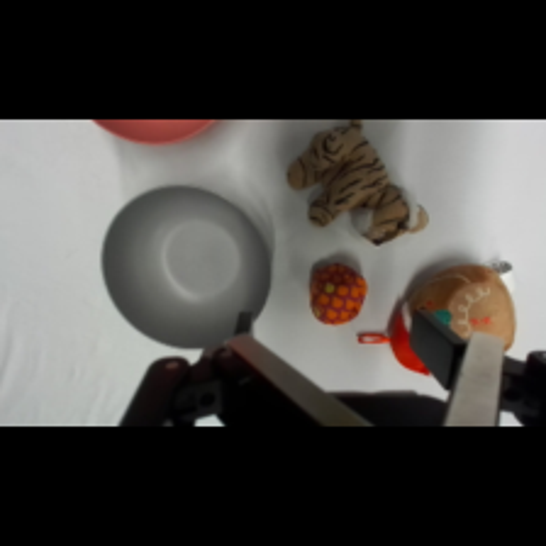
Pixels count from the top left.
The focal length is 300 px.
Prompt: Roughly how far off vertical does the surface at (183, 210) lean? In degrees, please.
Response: 42

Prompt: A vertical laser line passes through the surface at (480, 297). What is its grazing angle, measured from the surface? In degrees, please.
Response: 65

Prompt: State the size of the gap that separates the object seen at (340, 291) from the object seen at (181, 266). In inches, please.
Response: 1.9

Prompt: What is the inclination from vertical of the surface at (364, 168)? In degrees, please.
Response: 57

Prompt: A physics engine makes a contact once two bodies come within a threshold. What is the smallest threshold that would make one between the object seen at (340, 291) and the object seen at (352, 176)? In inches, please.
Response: 1.3

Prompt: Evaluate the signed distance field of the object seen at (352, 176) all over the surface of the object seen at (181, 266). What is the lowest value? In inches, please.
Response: 2.2

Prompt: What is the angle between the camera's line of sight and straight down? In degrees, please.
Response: 15

